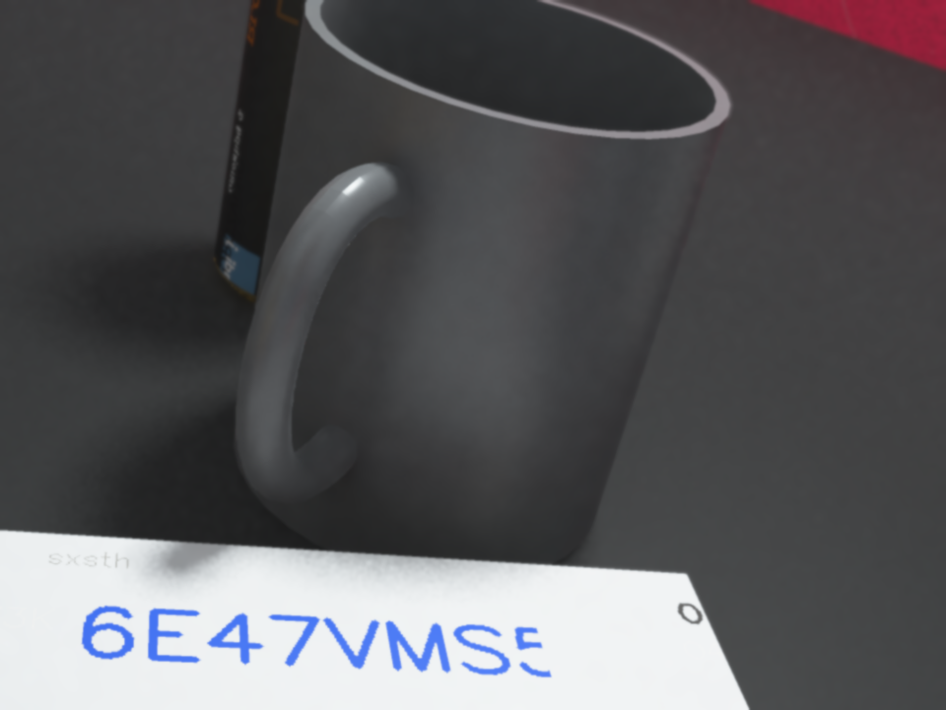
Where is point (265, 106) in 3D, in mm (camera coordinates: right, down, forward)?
(-53, -64, 354)

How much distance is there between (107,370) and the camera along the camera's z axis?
1.110 ft

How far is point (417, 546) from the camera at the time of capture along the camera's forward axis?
0.29 meters

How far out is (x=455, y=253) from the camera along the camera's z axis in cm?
25.9

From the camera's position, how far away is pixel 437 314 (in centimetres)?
26.5

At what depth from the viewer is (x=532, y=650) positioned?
0.25 meters

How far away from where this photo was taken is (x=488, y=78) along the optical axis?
0.33m

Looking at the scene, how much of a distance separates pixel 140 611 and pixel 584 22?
0.557 feet

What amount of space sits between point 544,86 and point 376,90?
3.40 inches

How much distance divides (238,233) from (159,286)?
1.09 inches

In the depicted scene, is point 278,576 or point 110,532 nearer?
point 278,576

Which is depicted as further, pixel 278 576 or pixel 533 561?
pixel 533 561

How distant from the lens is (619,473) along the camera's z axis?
349 millimetres

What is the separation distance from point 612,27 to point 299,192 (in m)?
0.09

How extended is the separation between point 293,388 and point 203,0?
40.4cm

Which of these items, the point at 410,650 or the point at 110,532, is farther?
the point at 110,532

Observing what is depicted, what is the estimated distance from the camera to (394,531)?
0.29m

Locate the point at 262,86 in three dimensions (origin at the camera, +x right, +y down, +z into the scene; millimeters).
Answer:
(-54, -69, 353)

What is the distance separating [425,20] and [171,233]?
126 millimetres

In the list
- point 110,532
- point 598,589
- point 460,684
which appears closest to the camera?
point 460,684

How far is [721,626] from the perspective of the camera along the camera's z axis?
0.30 meters

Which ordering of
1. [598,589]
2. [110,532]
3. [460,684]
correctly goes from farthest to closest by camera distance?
[110,532] > [598,589] > [460,684]

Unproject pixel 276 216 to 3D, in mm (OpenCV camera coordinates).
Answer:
(-41, -29, 289)
